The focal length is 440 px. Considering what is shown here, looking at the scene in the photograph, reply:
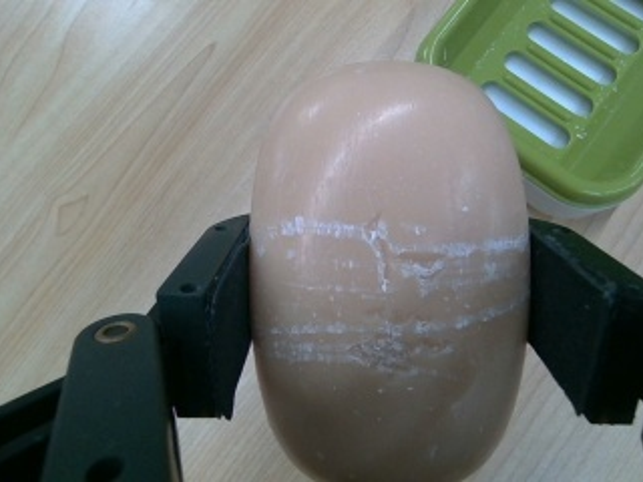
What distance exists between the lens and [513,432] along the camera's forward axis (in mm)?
168

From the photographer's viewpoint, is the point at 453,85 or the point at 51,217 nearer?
the point at 453,85

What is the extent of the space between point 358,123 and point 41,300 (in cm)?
18.3

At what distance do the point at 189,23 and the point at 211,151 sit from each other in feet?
0.23

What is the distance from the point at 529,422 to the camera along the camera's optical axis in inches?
6.62

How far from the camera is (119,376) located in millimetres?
60

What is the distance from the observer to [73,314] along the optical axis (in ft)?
0.64

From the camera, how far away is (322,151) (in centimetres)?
7.8

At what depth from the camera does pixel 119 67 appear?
214 mm

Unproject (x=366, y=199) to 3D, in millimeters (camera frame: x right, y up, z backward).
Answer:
(8, 7, -76)

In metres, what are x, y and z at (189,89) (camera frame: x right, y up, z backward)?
(-0.062, 0.072, -0.208)

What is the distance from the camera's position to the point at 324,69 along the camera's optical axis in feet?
0.67

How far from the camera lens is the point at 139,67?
8.40 inches

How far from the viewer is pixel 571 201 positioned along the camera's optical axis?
0.487ft

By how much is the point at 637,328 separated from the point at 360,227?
46mm

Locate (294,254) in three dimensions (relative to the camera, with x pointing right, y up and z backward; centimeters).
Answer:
(-0.5, -0.2, -7.8)

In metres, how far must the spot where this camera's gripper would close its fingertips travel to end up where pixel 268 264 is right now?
0.04

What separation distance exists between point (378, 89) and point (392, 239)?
29 millimetres

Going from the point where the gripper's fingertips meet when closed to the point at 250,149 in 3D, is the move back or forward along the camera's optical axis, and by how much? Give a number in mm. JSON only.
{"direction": "forward", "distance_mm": 86}

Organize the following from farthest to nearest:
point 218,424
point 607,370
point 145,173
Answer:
point 145,173 → point 218,424 → point 607,370

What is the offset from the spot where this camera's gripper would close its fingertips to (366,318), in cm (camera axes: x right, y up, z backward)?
(-0.7, -0.6, 3.9)

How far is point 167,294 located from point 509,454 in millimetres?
158

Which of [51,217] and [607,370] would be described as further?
[51,217]

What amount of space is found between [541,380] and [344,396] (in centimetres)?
13.0

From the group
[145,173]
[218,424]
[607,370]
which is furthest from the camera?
[145,173]

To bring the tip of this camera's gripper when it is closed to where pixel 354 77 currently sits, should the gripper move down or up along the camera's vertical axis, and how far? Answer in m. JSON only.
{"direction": "up", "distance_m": 0.039}

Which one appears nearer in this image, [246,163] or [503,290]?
[503,290]
